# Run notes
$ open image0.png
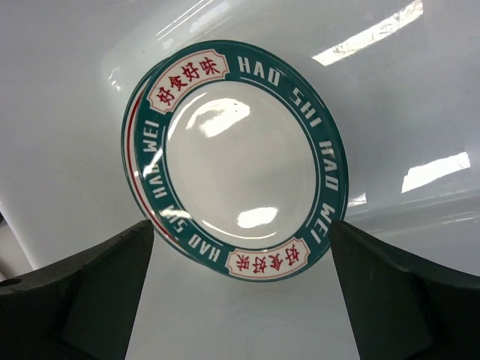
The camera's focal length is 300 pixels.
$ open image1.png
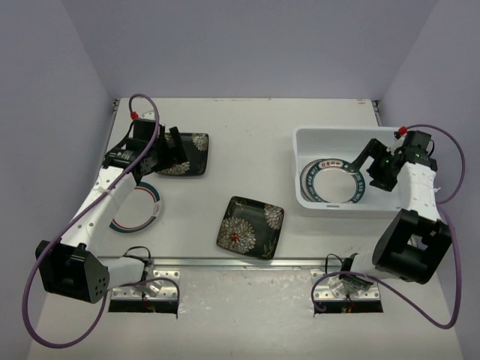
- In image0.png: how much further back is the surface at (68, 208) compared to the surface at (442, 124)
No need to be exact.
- By about 6 centimetres.
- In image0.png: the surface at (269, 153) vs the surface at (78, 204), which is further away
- My answer is the surface at (78, 204).
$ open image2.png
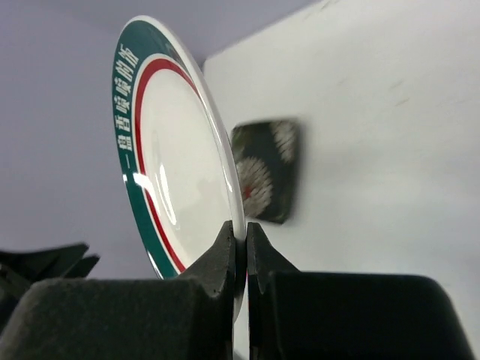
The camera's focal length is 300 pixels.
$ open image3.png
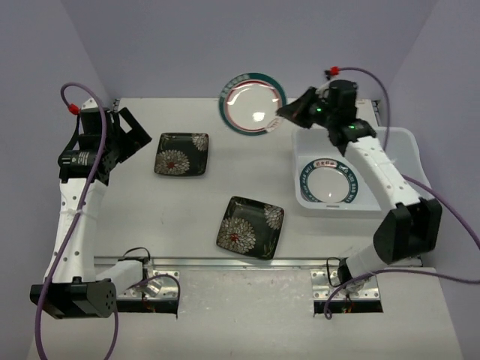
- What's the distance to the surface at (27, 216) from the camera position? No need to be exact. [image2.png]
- Somewhere near 65 centimetres.
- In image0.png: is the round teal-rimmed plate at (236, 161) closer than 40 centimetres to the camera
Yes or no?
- yes
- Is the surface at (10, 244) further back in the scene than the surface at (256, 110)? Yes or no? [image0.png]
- yes
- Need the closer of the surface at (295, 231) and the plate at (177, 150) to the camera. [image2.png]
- The plate at (177, 150), I think.
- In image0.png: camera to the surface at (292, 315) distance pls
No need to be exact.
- Roughly 33 centimetres from the viewpoint.
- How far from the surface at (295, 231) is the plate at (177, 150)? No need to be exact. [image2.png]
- approx 36 centimetres
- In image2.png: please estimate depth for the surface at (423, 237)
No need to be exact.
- It's roughly 36 centimetres from the lens.
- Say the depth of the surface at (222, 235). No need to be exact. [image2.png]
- That's 12 centimetres.
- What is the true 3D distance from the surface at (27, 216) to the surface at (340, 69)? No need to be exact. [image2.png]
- The distance is about 71 centimetres.
